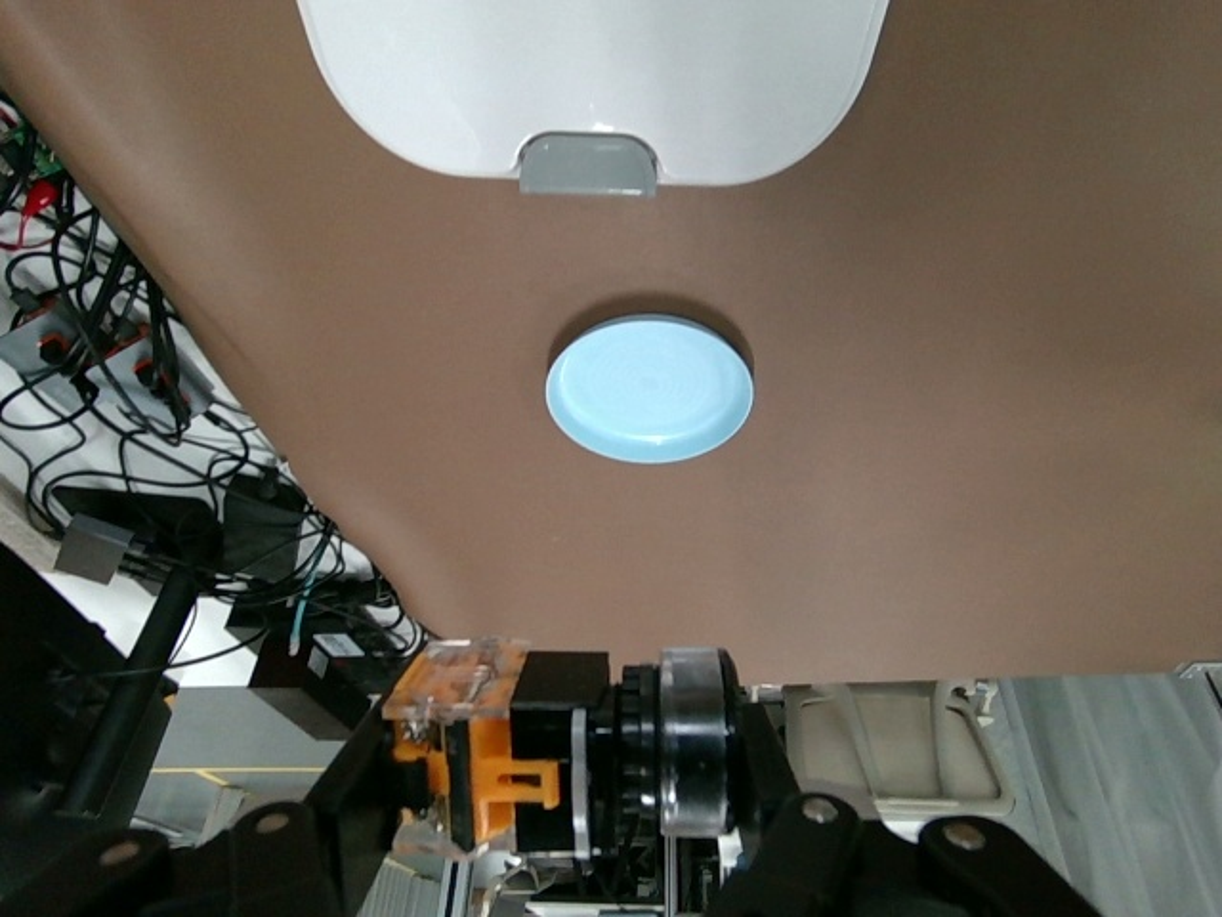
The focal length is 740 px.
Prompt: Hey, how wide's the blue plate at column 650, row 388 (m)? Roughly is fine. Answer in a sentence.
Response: The width across the blue plate at column 650, row 388 works out to 0.19 m.

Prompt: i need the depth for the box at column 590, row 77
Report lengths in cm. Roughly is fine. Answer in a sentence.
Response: The estimated depth of the box at column 590, row 77 from the camera is 32 cm.

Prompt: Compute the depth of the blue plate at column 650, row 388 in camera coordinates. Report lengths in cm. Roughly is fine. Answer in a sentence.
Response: From the lens, the blue plate at column 650, row 388 is about 68 cm away.

